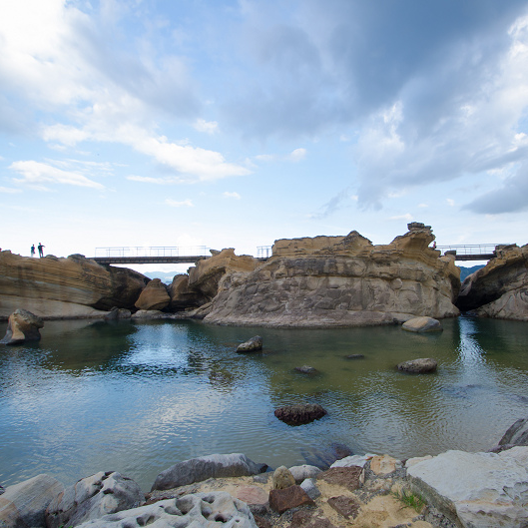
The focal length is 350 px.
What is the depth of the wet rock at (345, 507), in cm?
397.1
